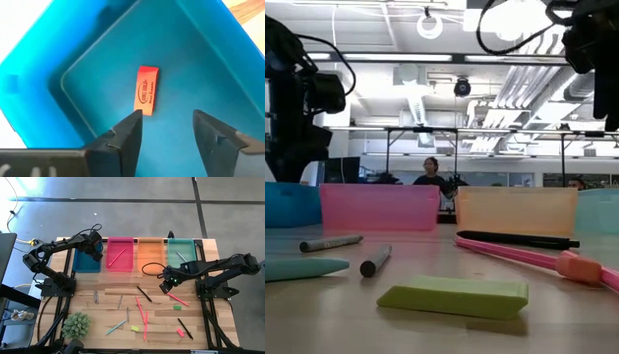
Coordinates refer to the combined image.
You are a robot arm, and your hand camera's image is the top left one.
What is the depth gap between the gripper fingertips and the red eraser located at column 147, row 90, along the approach direction only?
approx. 0.057 m
Does the red eraser located at column 147, row 90 appear on the right-hand side relative to the gripper?
no
